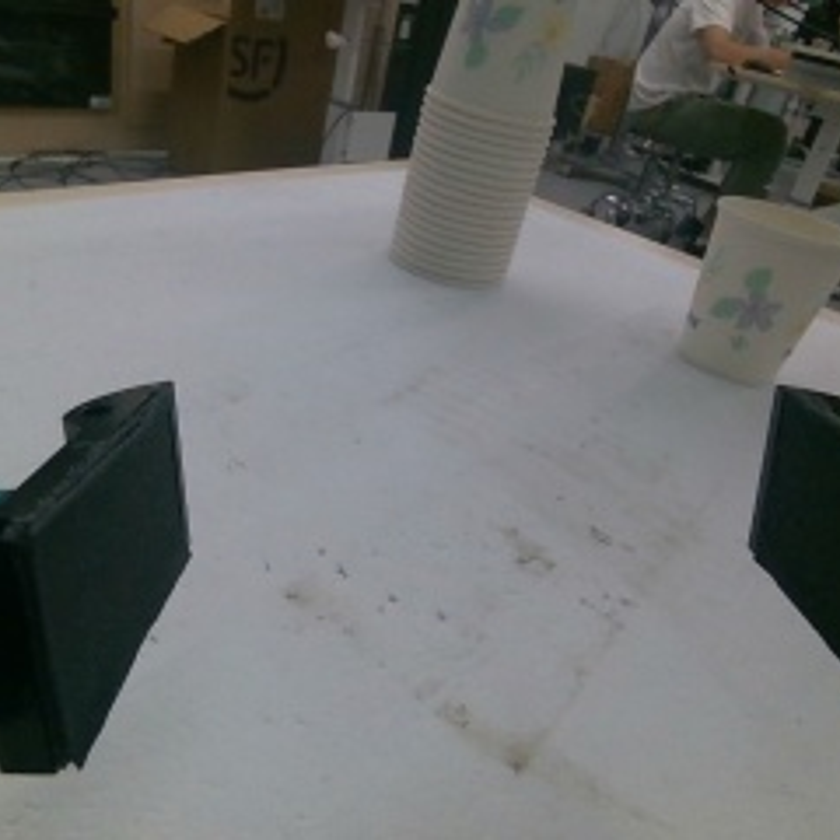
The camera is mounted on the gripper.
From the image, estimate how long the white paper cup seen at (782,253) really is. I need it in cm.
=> 9.5 cm
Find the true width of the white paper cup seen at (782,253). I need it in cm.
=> 5.5 cm
